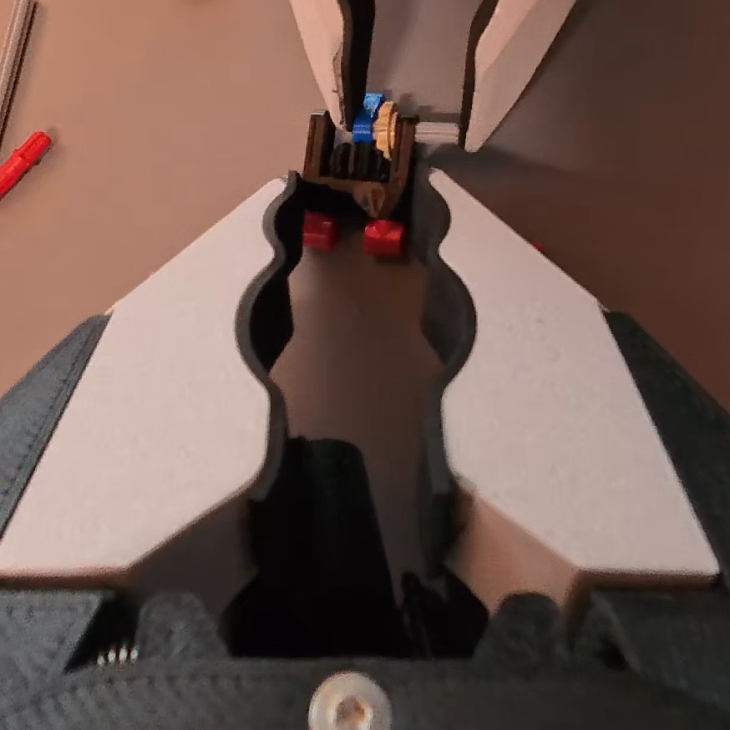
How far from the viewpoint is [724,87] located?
5.36 inches

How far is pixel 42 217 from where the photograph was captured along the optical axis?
0.167 meters

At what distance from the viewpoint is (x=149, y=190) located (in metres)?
0.161

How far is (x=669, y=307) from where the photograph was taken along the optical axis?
13.9 cm

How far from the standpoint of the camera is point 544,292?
0.097 m

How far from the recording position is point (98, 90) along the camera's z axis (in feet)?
0.541

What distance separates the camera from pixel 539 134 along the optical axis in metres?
0.144

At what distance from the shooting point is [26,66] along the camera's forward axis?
16.9cm

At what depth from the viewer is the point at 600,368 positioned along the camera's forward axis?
8.7 cm
